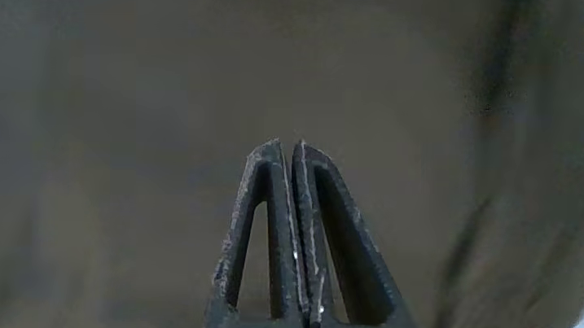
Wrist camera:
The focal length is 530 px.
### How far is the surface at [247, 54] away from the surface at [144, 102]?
Roughly 1.8 in.

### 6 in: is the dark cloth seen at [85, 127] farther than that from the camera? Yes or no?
Yes.

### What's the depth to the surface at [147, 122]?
Its depth is about 8.4 in.

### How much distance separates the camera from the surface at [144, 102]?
Estimated at 8.4 in.

